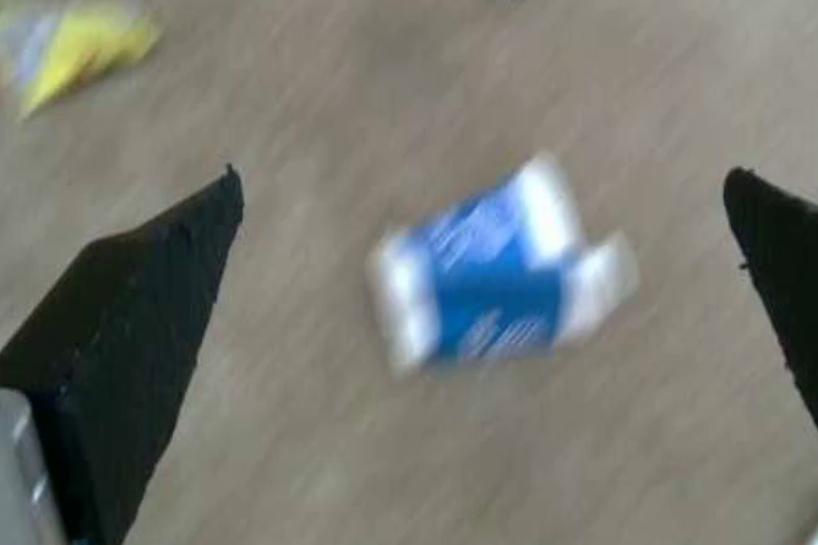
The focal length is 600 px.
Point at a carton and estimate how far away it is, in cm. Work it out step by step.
Location: (499, 276)
Edge pixels: (383, 338), (582, 234)
Span in the image = √((582 − 383)² + (338 − 234)²) = 225 px
True span ≈ 12.9 cm
Distance = focal length × true span ÷ span in the image = 600 × 12.9 ÷ 225 = 34.4 cm
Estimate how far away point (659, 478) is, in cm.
31.8
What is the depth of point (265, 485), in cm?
31.9
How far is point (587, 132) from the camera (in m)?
0.387
